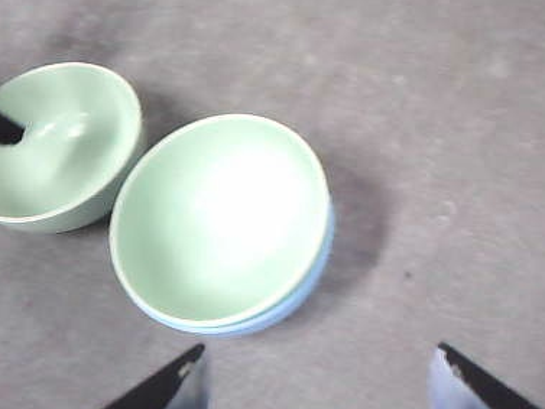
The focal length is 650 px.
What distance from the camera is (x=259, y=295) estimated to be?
409 millimetres

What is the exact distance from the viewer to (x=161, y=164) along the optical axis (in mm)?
434

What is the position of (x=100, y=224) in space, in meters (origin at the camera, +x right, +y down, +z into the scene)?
(-0.126, 0.015, 0.493)

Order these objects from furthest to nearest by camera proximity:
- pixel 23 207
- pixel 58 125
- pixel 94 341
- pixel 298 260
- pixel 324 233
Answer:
pixel 58 125 > pixel 23 207 > pixel 94 341 > pixel 298 260 > pixel 324 233

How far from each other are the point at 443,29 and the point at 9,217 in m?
0.35

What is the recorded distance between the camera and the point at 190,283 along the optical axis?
0.42m

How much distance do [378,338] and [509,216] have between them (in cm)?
12.1

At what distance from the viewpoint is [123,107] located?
1.610ft

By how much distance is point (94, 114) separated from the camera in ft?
1.70

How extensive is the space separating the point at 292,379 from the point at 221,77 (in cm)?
26.2

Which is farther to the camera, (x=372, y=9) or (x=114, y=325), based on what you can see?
(x=372, y=9)

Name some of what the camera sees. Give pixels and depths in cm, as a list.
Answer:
- single bowl (44, 158): 52.0 cm

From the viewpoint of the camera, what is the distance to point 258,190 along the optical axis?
0.45 m

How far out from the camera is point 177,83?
0.55m

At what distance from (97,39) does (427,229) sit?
1.128 ft

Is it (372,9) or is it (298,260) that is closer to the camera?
(298,260)

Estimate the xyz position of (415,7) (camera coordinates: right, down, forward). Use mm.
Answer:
(118, -162, 539)

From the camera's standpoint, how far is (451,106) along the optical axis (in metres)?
0.48
